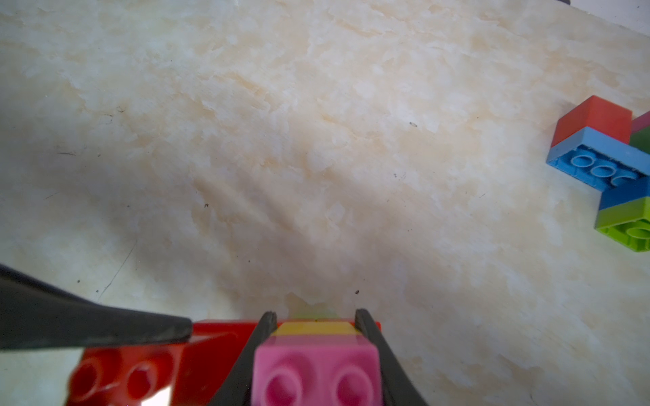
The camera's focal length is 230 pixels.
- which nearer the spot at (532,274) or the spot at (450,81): spot at (532,274)
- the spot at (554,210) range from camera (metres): 0.20
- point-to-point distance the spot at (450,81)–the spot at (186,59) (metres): 0.30
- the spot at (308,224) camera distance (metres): 0.19
